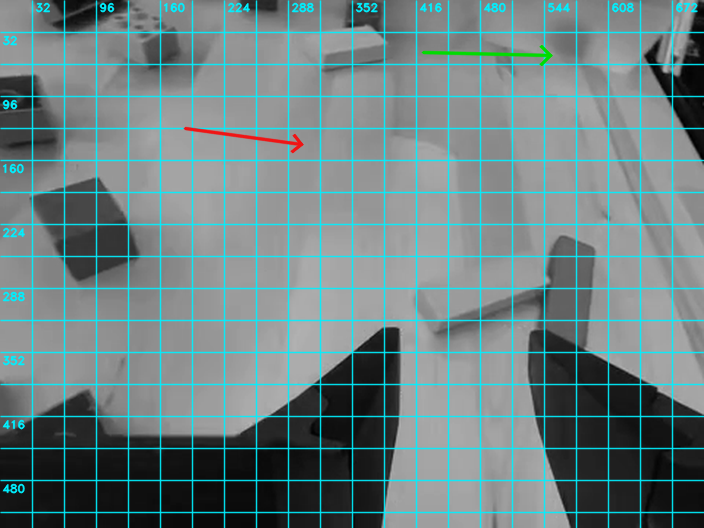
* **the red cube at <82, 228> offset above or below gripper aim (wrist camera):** Up by 0.2 cm.
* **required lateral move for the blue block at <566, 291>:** Right.
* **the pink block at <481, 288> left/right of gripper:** Right.
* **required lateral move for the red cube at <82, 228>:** Left.
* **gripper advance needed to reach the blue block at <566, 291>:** 15.1 cm.
